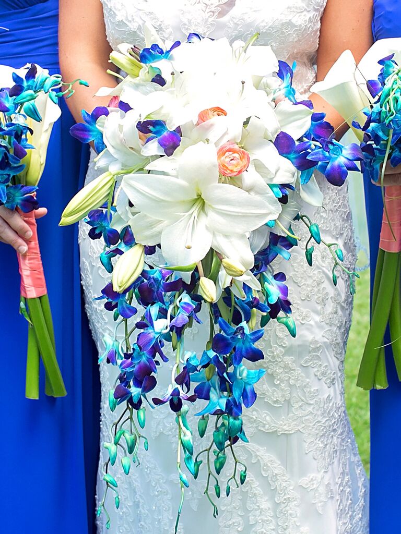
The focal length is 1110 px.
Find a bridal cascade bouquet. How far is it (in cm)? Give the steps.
Pixel: (199, 233)
Endpoints: (176, 525), (221, 39)
Apparent size = √((221 - 176)² + (525 - 39)²) = 488 px
Physical size ≈ 53.8 cm
Depth = focal length × physical size / apparent size = 1110 × 53.8 / 488 = 122.4 cm
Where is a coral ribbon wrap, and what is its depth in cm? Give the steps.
Pixel: (32, 263)
Endpoints: (30, 212), (33, 297)
Apparent size = √((33 - 30)² + (297 - 212)²) = 85 px
Physical size ≈ 11.9 cm
Depth = focal length × physical size / apparent size = 1110 × 11.9 / 85 = 155.4 cm
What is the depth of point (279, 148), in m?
1.248
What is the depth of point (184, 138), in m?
1.215
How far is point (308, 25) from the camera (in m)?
1.526
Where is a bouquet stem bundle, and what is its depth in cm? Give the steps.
Pixel: (37, 318)
Endpoints: (26, 213), (47, 394)
Apparent size = √((47 - 26)² + (394 - 213)²) = 182 px
Physical size ≈ 25.5 cm
Depth = focal length × physical size / apparent size = 1110 × 25.5 / 182 = 155.5 cm
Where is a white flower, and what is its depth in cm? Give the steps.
Pixel: (195, 210)
Endpoints: (125, 191), (274, 217)
Apparent size = √((274 - 125)² + (217 - 191)²) = 151 px
Physical size ≈ 16.1 cm
Depth = focal length × physical size / apparent size = 1110 × 16.1 / 151 = 118.4 cm
